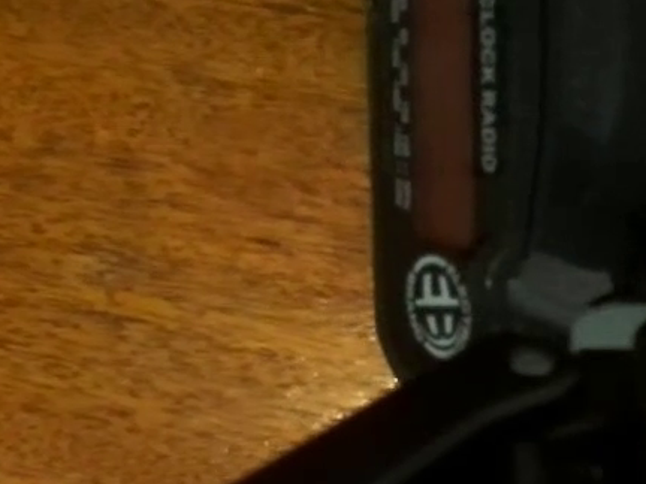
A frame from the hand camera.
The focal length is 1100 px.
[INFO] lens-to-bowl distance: bowl not found
[INFO] measured depth of point (352, 59): 21.9cm
[INFO] the round logo distance to camera: 19.6cm
